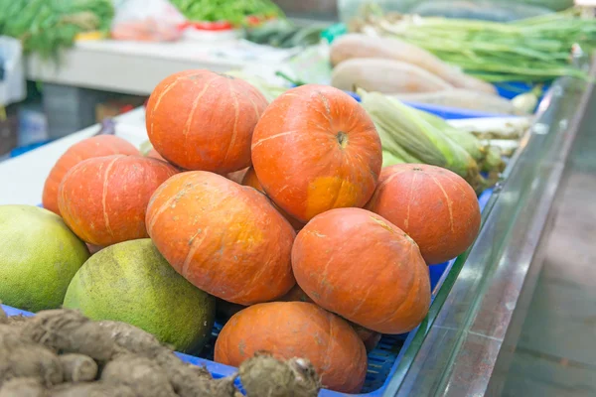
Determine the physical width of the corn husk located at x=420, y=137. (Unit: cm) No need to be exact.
5 cm

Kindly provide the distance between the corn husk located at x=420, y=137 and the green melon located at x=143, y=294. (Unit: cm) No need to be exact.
49 cm

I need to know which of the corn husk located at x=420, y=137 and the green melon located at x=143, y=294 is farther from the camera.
the corn husk

